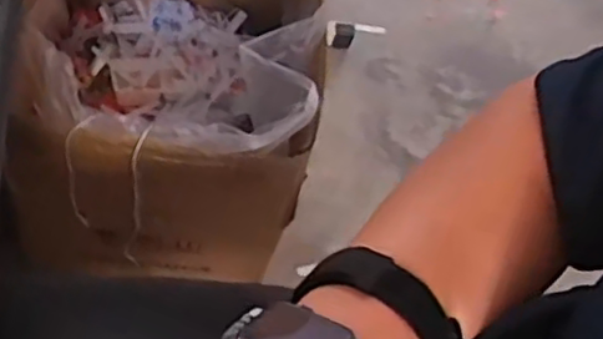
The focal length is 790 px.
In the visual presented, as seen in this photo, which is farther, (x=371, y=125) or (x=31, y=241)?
(x=371, y=125)

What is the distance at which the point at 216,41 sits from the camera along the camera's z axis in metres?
1.150

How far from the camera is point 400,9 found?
5.257 ft

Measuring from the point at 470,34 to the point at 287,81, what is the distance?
868 millimetres

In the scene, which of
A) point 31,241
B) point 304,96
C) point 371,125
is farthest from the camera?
point 371,125

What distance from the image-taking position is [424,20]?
1604mm

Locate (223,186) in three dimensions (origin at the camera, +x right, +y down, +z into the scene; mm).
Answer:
(-87, 19, 888)

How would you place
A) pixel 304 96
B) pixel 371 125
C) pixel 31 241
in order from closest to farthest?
pixel 304 96 < pixel 31 241 < pixel 371 125

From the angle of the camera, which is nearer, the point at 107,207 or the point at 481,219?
the point at 481,219

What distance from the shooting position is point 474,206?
40.1 centimetres

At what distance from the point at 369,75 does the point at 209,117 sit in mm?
540

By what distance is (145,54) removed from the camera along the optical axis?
109.9cm

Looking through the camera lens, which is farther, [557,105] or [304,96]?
[304,96]

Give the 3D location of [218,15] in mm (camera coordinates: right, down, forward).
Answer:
(-123, -231, 1167)

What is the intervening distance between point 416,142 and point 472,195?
1.056m

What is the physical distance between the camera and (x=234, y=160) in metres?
0.832

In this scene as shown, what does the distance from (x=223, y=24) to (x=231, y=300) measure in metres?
0.640

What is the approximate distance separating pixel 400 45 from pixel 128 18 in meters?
0.621

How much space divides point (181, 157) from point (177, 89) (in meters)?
0.259

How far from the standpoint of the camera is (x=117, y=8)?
1.123m

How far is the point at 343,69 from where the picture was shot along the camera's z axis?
4.929ft

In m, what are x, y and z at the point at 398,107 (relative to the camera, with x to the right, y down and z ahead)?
(0.175, -0.115, 1.496)

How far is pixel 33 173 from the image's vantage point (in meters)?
0.936
